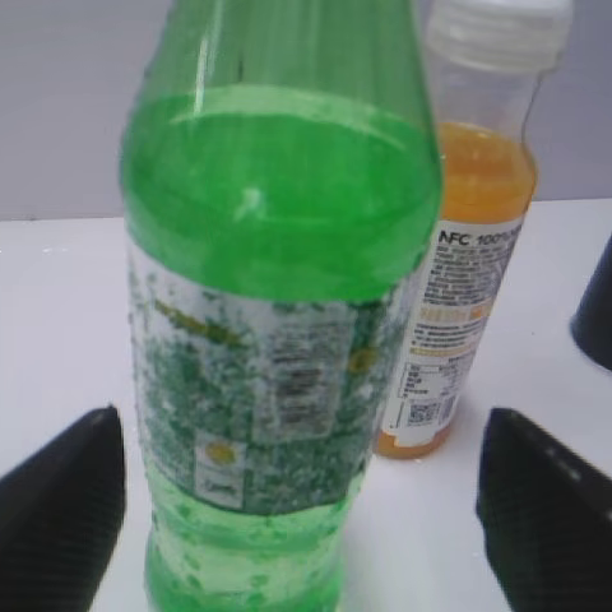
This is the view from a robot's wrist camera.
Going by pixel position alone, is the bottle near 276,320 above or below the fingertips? Above
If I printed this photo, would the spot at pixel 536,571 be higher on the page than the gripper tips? No
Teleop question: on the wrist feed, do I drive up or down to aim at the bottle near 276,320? Up
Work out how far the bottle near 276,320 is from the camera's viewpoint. 4.1 in
